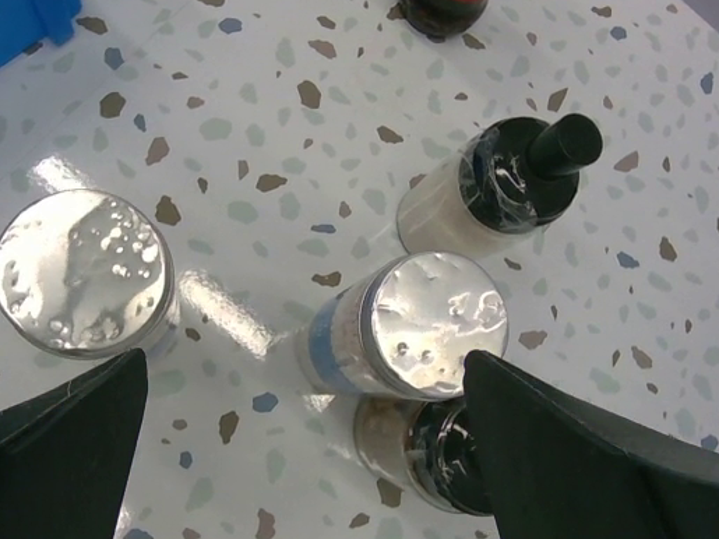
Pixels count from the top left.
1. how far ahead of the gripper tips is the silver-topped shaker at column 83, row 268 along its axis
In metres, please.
Approximately 0.043 metres.
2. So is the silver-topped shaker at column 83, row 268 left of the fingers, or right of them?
Left.
